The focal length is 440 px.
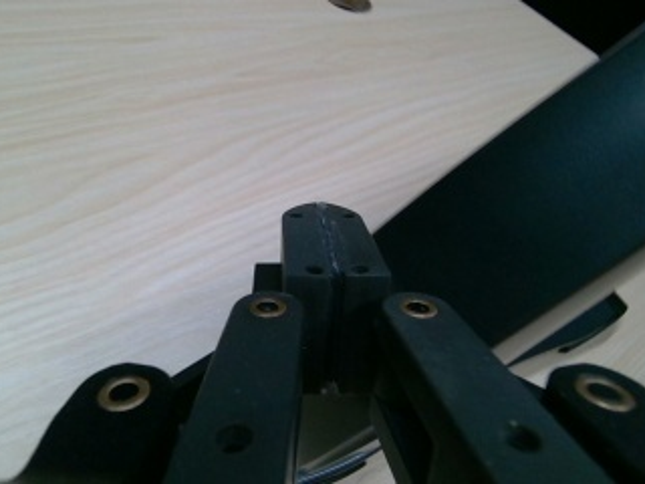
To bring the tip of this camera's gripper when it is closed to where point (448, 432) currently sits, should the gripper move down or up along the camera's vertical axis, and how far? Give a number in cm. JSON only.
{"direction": "down", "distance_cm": 2.2}

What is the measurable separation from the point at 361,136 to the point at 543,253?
8.42 inches

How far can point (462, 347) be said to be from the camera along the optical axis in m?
0.068

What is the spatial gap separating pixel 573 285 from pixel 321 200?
6.63 inches

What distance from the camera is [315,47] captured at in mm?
358

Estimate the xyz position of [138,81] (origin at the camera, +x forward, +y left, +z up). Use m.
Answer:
(0.276, 0.120, 0.105)

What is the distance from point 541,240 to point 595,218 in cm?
1.2

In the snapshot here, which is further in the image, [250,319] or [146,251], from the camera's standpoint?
[146,251]

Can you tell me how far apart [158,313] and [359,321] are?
0.133m

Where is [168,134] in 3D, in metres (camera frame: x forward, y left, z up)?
(0.256, 0.093, 0.065)

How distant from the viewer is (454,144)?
1.084 ft

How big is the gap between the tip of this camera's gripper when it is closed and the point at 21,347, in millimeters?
139

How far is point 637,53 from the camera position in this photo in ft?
0.340

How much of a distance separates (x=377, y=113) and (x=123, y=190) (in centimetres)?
19.0

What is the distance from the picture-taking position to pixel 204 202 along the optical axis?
23.4cm

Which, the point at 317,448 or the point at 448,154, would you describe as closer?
the point at 317,448

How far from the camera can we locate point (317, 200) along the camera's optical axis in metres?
0.258

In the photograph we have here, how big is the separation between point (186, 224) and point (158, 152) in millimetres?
54

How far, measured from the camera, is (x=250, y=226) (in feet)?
0.766

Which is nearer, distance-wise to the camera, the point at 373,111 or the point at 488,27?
the point at 373,111

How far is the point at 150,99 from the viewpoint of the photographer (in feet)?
0.883

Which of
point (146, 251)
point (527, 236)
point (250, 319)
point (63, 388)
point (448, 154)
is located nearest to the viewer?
point (250, 319)

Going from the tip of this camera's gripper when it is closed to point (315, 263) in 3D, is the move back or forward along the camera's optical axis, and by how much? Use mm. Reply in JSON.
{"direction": "back", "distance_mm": 23}

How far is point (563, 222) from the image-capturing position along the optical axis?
106mm

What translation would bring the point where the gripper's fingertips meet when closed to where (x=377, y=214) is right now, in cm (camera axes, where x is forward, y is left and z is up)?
(15.3, -3.2, 1.8)

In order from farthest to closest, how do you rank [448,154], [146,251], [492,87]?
1. [492,87]
2. [448,154]
3. [146,251]

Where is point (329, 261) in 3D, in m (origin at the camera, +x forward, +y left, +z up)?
(0.090, -0.001, -0.004)
